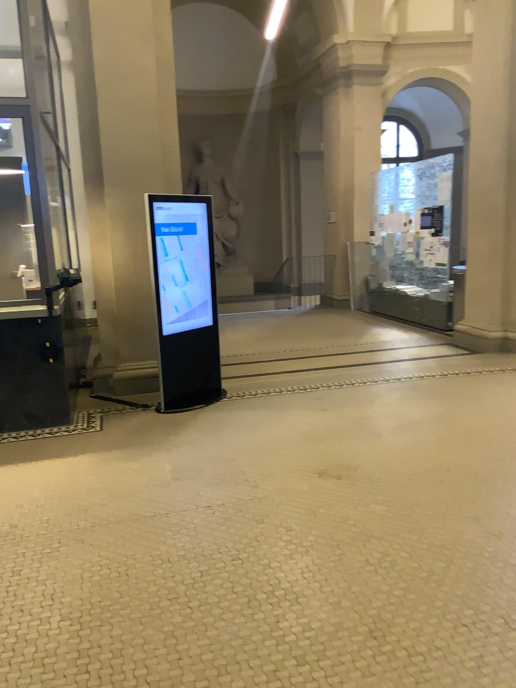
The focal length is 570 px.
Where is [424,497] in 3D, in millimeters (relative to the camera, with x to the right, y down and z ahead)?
(928, 889, 3143)

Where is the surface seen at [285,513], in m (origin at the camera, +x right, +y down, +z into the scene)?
(0.15, 0.95, 3.05)

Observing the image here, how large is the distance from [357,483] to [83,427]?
7.43ft

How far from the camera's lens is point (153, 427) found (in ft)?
14.6

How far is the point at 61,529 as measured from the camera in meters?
2.95

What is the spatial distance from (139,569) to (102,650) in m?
0.50

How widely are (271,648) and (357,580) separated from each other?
1.75 ft

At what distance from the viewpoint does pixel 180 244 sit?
4.90 m

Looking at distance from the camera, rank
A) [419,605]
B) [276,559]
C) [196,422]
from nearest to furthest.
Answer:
[419,605]
[276,559]
[196,422]

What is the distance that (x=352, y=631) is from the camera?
213cm

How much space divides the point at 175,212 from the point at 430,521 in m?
3.18

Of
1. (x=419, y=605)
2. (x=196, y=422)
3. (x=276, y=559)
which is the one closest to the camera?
(x=419, y=605)

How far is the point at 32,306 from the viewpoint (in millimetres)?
4387

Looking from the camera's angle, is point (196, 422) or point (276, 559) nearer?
point (276, 559)

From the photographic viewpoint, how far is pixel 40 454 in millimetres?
3965

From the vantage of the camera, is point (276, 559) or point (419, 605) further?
point (276, 559)

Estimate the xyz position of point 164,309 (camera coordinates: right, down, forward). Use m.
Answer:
(-0.78, -0.23, 4.76)

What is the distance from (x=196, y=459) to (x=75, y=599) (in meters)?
1.49

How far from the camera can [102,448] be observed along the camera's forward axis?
405 cm

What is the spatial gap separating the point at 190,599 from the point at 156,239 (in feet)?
9.76

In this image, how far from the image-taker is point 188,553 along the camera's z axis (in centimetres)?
269

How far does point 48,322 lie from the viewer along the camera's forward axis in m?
4.50
